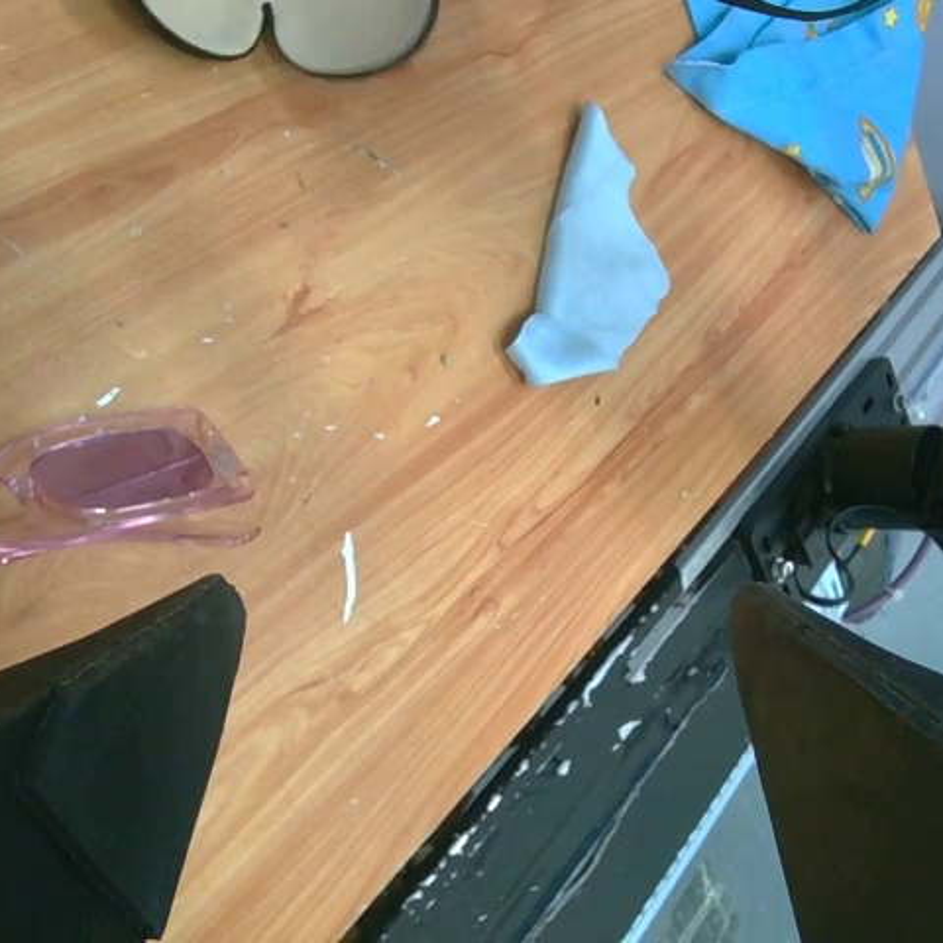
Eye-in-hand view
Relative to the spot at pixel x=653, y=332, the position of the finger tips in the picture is lower.
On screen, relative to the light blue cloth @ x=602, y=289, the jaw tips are lower.
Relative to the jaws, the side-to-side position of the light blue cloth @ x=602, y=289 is 5.0 centimetres right.
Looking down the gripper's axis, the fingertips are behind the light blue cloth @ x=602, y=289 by 24.4 centimetres.
